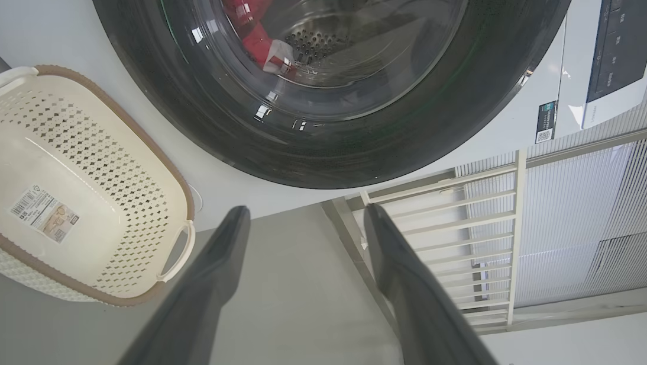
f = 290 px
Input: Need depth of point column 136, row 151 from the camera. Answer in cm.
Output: 45.0
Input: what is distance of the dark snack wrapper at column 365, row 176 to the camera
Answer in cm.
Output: Not in this picture.
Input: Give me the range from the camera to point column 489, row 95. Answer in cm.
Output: 34.9
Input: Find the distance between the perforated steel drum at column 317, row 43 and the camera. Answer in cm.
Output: 43.2
